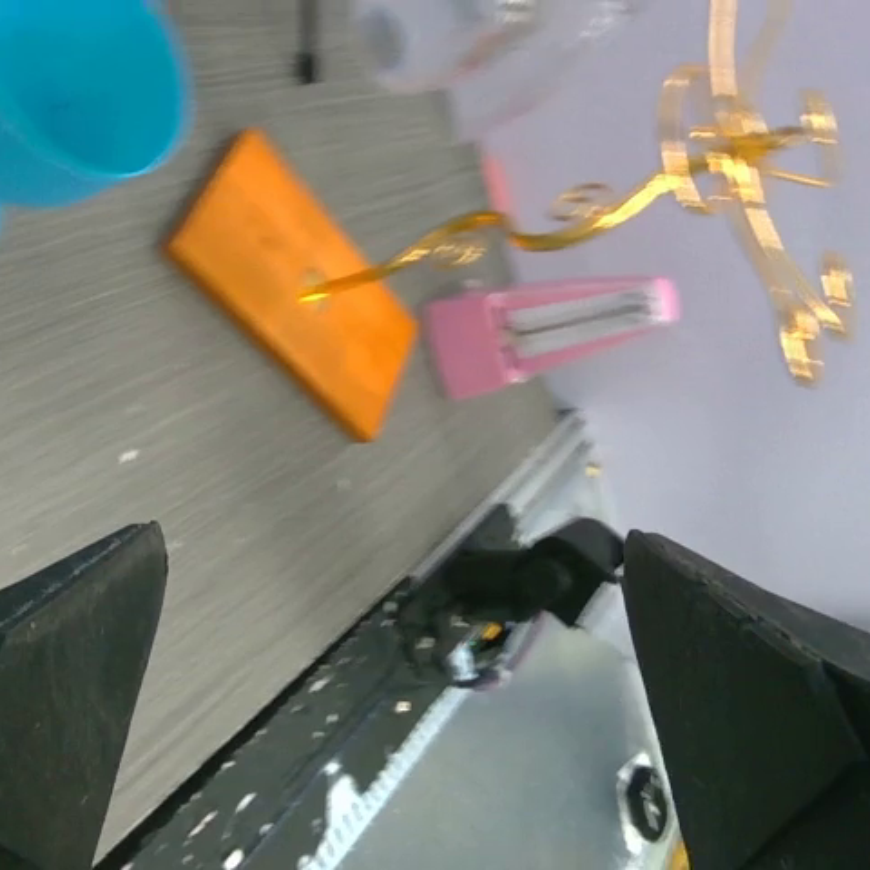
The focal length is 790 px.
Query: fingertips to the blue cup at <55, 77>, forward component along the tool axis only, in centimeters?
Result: 24.8 cm
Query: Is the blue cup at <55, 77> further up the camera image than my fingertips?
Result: Yes
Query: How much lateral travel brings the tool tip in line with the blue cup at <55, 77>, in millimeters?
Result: Left by 144 mm
